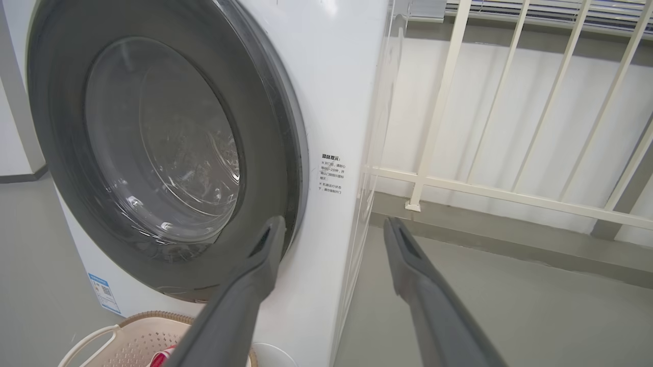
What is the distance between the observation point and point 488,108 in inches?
42.75

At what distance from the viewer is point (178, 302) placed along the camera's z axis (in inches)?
19.57

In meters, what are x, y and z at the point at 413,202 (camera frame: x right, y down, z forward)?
(0.430, -0.011, 1.223)

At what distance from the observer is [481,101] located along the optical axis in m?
1.085

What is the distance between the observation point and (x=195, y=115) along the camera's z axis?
1.245 feet

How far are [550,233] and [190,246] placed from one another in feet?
4.818

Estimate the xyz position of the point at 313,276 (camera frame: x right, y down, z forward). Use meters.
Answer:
(-0.018, 0.107, 0.370)

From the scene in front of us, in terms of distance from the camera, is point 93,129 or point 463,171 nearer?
point 93,129

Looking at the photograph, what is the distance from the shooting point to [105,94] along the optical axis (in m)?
0.383

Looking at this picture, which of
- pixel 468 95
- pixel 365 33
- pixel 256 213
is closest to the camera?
pixel 365 33

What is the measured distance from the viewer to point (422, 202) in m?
1.330

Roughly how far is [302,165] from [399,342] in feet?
1.903

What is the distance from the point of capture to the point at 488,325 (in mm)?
701

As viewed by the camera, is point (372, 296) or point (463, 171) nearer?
point (372, 296)

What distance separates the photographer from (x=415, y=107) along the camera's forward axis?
115.1cm

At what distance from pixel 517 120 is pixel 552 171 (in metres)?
0.288

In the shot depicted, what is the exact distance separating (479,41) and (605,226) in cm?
101.7

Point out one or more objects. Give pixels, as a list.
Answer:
- pale railing (442, 95)
